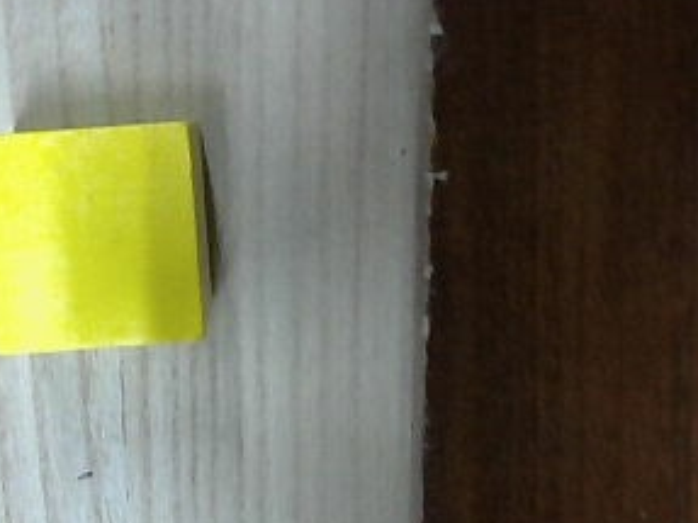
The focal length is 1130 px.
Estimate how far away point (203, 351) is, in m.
0.31
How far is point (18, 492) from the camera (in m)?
0.31
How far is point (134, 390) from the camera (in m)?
0.31
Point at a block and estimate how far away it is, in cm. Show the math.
Position in the image: (91, 215)
Edges: (83, 130), (100, 346)
Size in the image = sqrt((100 - 83)**2 + (346 - 130)**2) = 217 px
Real size ~ 4.8 cm
Depth = focal length * real size / size in the image = 1130 * 4.8 / 217 = 25.0 cm
